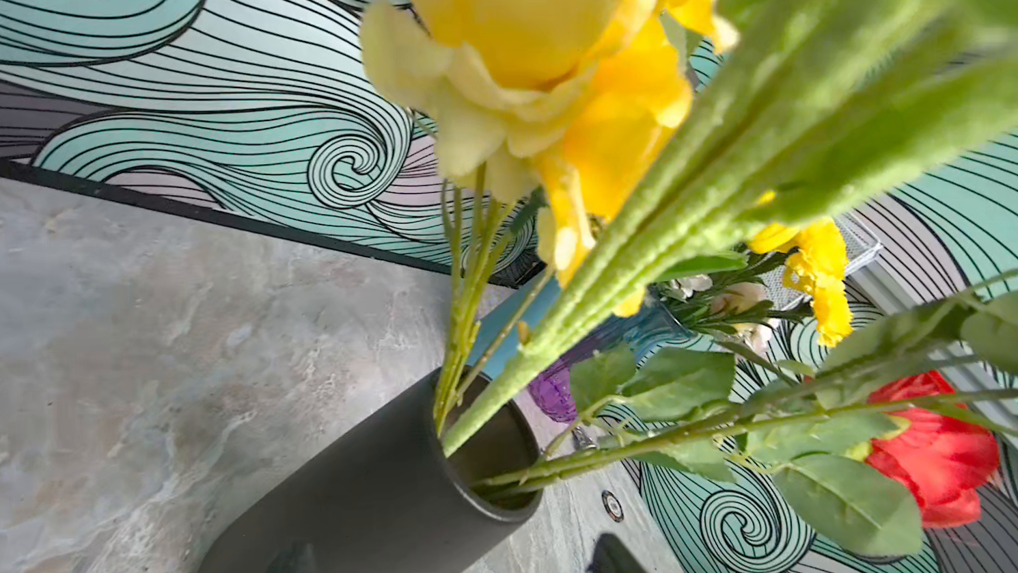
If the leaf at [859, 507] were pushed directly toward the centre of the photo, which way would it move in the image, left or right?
Left
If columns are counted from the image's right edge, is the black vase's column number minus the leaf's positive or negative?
Positive
